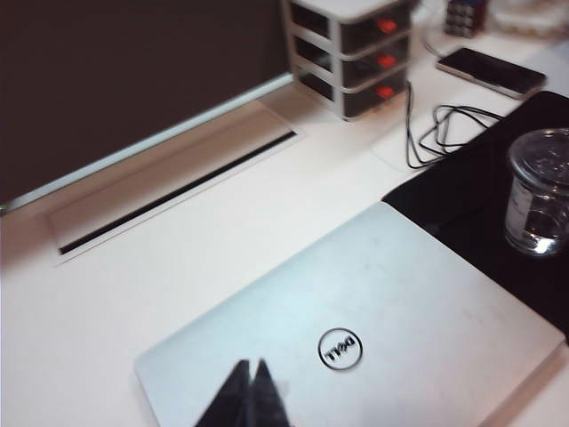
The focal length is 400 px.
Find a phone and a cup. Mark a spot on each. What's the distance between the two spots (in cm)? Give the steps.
Phone: pixel (518, 82), depth ≈ 63.6 cm
Cup: pixel (538, 156), depth ≈ 37.6 cm
Gap in the image plane ≈ 19.9 cm
Depth gap = 63.6 - 37.6 = 26.0 cm
Distance = √(gap in the image plane² + depth gap²) = √(19.9² + 26.0²) = 32.7 cm
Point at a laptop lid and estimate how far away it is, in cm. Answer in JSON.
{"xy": [376, 328], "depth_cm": 37.5}
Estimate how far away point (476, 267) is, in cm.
42.2
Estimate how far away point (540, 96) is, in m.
0.614
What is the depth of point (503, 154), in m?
0.538
